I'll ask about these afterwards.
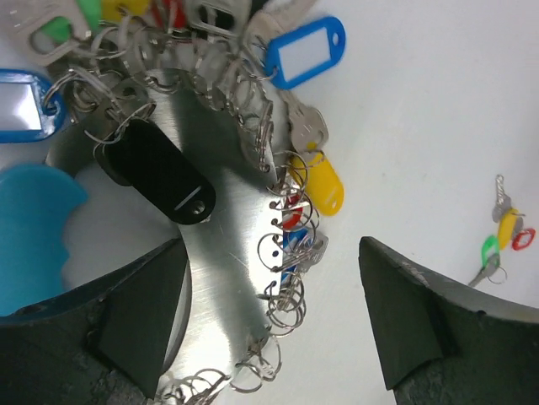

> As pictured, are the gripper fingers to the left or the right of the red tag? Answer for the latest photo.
left
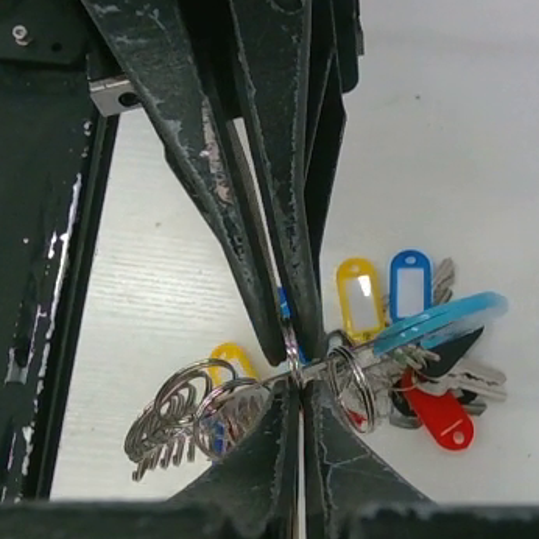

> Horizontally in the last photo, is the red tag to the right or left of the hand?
right
